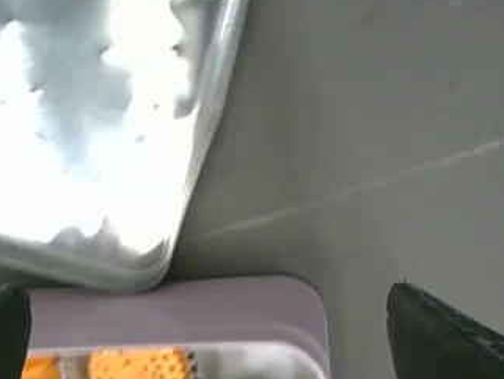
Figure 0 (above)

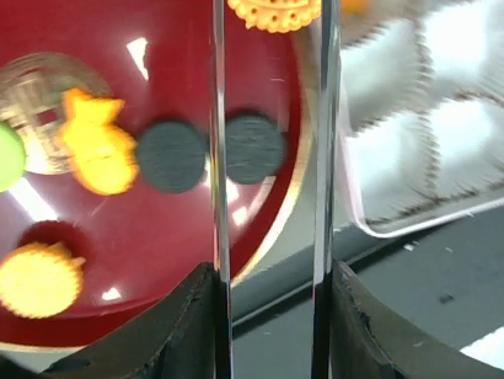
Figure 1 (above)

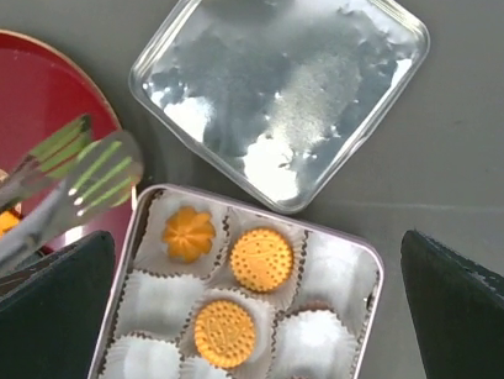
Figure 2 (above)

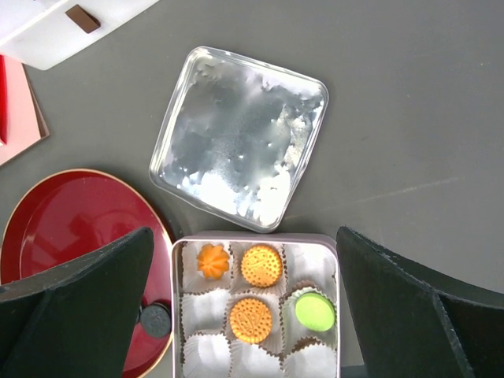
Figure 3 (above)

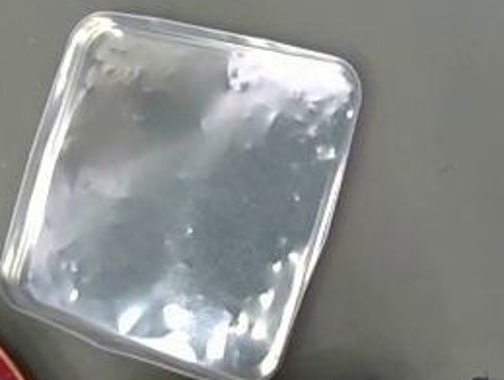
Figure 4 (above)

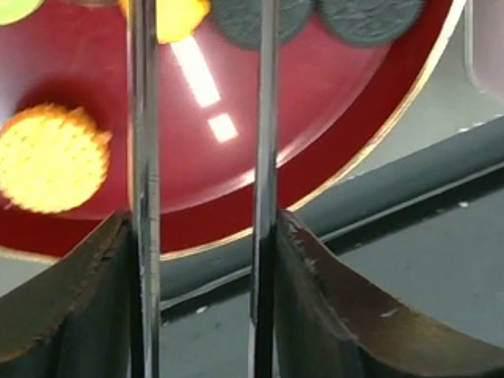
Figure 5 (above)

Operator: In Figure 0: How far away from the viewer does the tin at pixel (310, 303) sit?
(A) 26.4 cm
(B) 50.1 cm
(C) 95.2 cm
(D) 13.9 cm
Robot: (A)
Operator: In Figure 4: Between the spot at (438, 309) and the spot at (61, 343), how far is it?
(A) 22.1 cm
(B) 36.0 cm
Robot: (A)
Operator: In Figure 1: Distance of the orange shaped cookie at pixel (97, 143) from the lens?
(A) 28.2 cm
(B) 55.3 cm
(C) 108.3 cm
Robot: (A)
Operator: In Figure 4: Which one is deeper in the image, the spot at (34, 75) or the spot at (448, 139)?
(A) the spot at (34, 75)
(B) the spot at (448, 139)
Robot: (A)
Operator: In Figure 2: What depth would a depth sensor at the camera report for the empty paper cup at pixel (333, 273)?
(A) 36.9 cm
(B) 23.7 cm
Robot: (A)
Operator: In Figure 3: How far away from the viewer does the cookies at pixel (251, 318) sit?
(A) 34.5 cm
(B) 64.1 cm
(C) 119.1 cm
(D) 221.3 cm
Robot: (A)
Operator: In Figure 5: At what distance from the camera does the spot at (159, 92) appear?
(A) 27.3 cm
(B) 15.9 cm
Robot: (A)
